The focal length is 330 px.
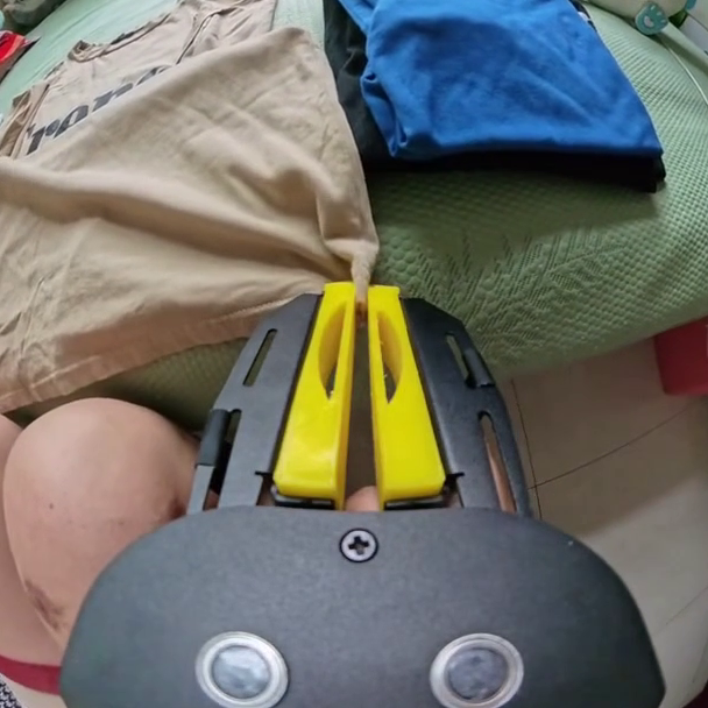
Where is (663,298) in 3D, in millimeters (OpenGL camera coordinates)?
(271, 36, -205)

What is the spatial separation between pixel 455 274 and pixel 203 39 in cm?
39.4

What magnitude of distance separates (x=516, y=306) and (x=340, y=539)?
19.1 centimetres

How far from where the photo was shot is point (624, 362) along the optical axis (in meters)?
0.65

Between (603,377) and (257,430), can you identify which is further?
(603,377)

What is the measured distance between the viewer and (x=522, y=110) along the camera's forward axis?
14.4cm

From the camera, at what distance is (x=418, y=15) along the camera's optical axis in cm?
12.3

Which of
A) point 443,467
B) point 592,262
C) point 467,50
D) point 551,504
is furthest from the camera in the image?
point 551,504

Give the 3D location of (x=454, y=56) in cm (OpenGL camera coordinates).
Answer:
(5.8, 17.2, -13.4)

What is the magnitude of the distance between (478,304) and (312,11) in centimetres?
38.1

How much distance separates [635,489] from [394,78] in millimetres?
949

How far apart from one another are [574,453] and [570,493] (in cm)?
9.1

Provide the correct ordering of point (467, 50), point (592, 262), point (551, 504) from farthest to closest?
point (551, 504)
point (592, 262)
point (467, 50)

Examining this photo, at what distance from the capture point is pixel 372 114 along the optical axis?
15.9 centimetres

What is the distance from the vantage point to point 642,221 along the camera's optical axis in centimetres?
18.5

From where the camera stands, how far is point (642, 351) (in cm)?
65.3

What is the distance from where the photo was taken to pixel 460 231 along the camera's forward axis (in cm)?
18.5

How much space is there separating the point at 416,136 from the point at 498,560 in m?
0.16

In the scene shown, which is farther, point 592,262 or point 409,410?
point 592,262

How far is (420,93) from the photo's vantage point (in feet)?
0.43

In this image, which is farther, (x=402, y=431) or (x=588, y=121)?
(x=588, y=121)

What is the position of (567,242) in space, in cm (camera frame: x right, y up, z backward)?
(14.7, 7.2, -18.5)

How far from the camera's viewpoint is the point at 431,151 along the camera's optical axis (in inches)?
5.61
